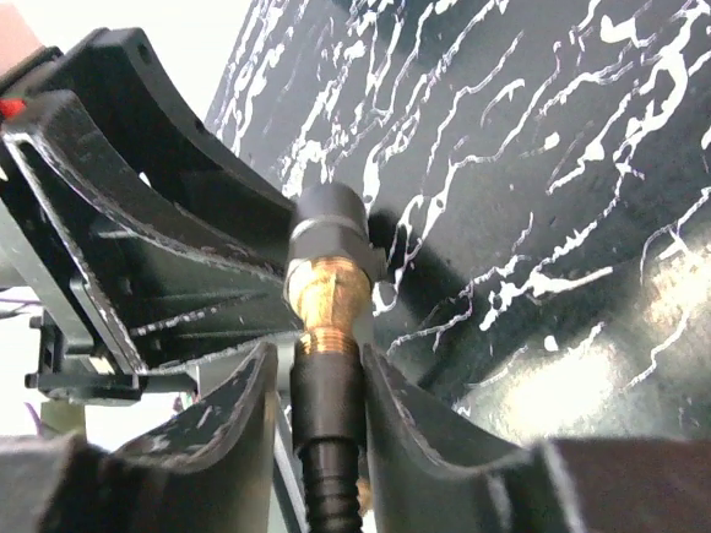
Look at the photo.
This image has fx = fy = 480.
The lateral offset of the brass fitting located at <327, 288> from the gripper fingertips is 3 mm to the right.
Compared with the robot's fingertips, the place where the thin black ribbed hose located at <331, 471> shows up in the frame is lower.
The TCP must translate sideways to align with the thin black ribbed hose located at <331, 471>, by 3 mm to the right.
